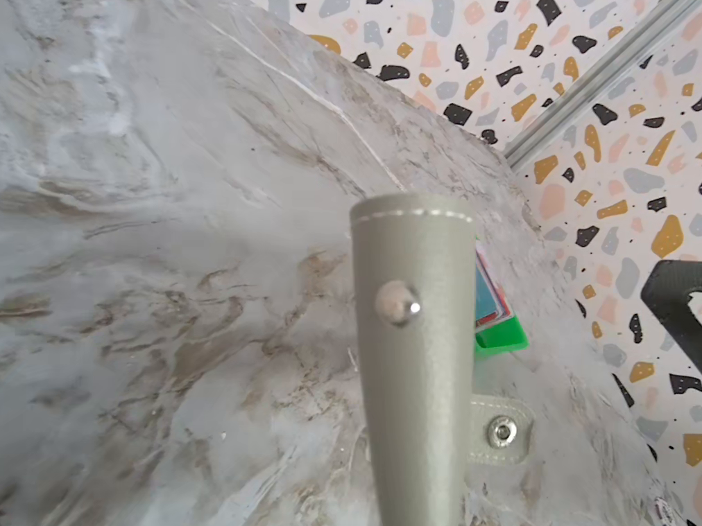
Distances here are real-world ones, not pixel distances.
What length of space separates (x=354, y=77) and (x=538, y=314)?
36.4cm

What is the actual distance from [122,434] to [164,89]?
24.4 cm

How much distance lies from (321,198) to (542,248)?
1.449ft

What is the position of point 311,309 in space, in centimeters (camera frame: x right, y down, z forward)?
(-2.5, 3.3, 34.4)

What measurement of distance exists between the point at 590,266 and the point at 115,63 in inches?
27.63

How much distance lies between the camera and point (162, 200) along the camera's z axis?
1.045 feet

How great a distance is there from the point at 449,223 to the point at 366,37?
621mm

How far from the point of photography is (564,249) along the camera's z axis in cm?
78.6

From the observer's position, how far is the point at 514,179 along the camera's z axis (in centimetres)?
79.7

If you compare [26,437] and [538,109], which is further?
[538,109]

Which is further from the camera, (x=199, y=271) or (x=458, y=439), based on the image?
(x=199, y=271)

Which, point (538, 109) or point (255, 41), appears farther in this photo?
point (538, 109)

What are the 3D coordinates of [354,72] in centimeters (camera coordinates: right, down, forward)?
(1.0, -22.1, 60.5)

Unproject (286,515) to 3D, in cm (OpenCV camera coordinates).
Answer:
(-3.3, 12.7, 25.2)

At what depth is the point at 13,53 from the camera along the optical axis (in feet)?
1.031

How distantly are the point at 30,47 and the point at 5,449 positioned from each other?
23.2 centimetres

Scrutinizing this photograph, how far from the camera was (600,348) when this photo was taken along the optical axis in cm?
64.8

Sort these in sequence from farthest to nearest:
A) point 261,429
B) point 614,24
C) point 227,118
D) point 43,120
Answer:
point 614,24
point 227,118
point 43,120
point 261,429

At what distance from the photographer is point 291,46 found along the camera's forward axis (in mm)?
537

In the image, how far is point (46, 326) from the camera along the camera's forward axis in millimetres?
240

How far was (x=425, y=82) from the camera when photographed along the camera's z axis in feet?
2.327

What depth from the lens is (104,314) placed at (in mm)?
258

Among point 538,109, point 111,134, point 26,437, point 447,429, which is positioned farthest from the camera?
point 538,109
